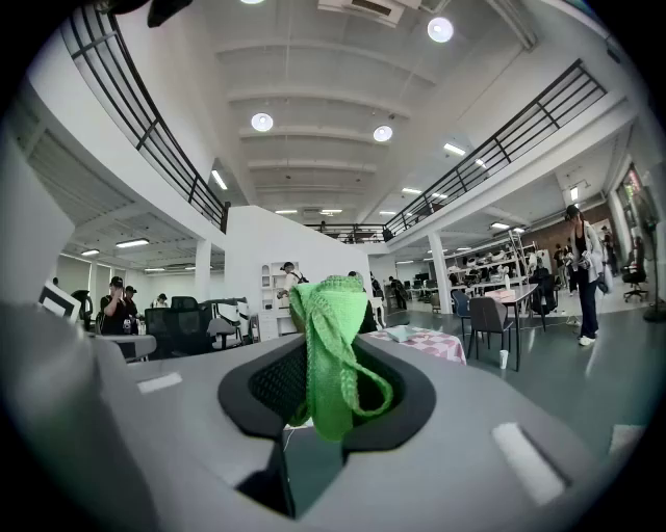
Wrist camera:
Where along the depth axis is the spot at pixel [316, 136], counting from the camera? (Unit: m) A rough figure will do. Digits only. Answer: 4.8
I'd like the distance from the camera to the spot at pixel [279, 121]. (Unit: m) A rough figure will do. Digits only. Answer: 4.0
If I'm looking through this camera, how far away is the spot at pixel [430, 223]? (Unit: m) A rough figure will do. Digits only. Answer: 4.1
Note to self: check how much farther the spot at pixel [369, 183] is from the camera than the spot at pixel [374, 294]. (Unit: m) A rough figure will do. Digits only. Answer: 3.0
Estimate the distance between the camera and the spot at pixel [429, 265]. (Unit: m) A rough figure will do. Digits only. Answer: 8.3
